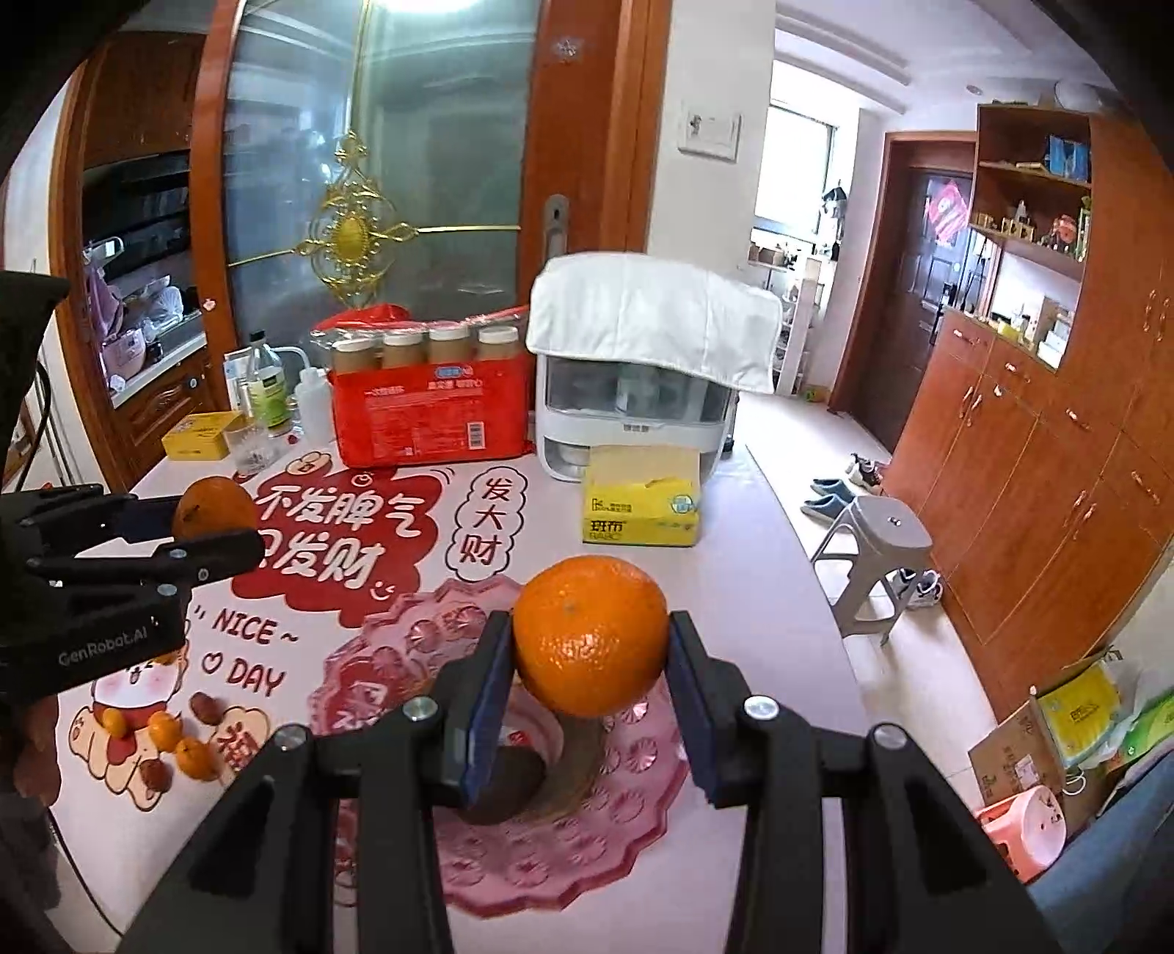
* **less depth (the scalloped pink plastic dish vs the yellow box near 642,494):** the scalloped pink plastic dish
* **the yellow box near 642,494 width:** 5.2 in
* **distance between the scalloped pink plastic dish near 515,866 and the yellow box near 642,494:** 15.5 in
